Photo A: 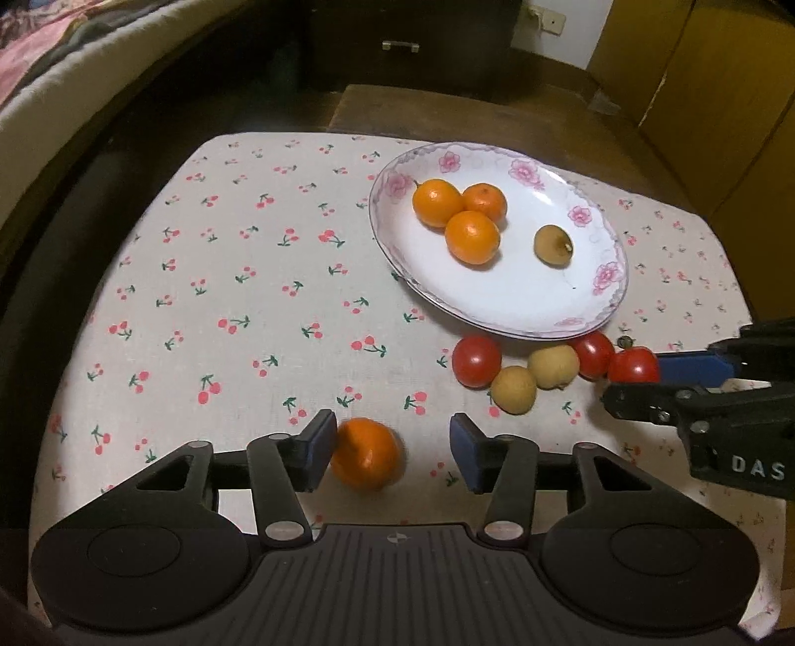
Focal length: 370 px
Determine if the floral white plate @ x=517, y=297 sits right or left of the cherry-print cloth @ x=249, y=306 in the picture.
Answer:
right
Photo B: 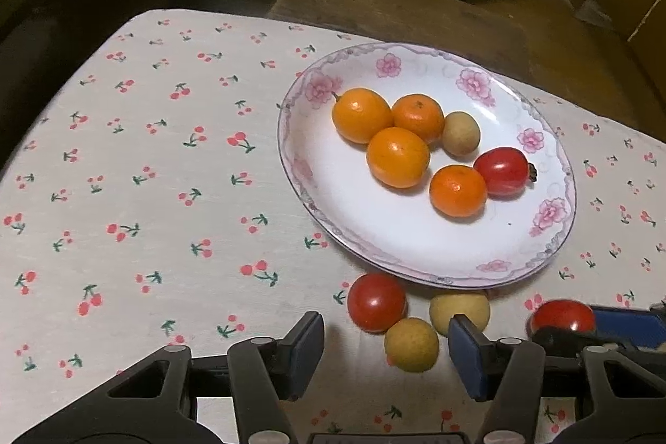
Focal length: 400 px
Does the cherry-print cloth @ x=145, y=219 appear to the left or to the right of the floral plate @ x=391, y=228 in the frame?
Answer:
left
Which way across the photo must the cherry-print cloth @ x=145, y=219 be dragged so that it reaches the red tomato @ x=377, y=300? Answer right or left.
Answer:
right
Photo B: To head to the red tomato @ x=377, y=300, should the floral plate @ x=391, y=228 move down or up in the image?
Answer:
down
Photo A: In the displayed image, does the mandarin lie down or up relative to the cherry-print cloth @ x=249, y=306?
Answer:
up
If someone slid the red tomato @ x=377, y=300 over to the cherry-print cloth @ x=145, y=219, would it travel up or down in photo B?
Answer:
up
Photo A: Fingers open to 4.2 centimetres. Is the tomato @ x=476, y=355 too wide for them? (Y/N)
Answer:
N
